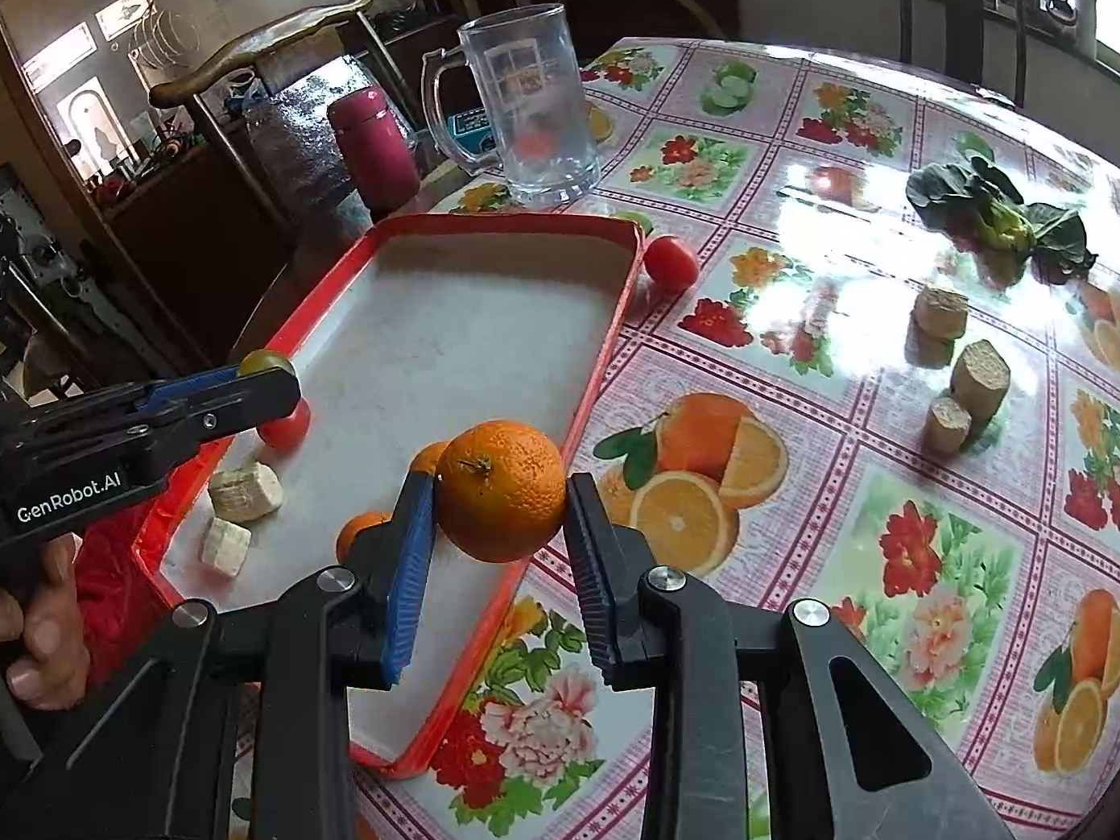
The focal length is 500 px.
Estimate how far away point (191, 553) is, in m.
0.23
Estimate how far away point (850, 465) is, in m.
0.17
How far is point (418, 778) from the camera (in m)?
0.14
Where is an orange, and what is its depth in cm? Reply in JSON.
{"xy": [502, 490], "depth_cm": 10.8}
